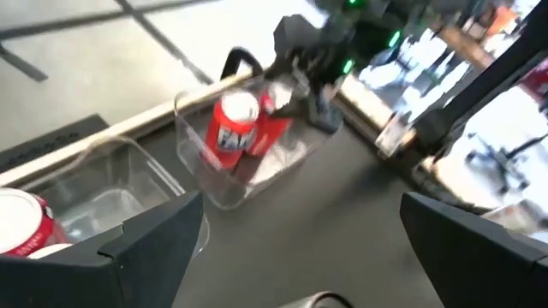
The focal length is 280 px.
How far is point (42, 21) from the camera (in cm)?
149.3
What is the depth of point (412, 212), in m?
0.098
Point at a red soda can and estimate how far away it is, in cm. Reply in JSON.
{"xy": [233, 123], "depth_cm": 37.8}
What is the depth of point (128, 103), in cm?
142.2
